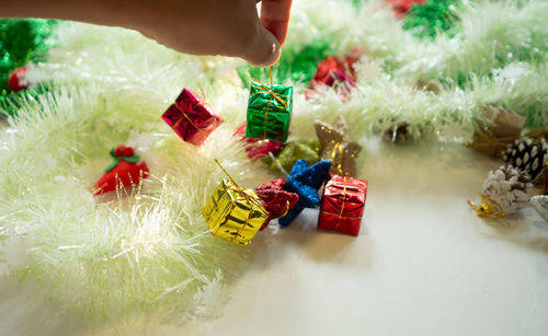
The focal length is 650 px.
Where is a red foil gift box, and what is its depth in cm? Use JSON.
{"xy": [191, 118], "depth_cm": 35.0}
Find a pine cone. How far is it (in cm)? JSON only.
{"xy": [507, 187], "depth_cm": 34.1}
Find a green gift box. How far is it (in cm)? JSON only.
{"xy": [269, 112], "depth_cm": 34.1}
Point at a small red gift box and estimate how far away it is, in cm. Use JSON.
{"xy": [343, 205], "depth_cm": 32.8}
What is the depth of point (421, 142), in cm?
40.2
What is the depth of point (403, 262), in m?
0.33
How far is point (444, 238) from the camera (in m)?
0.34
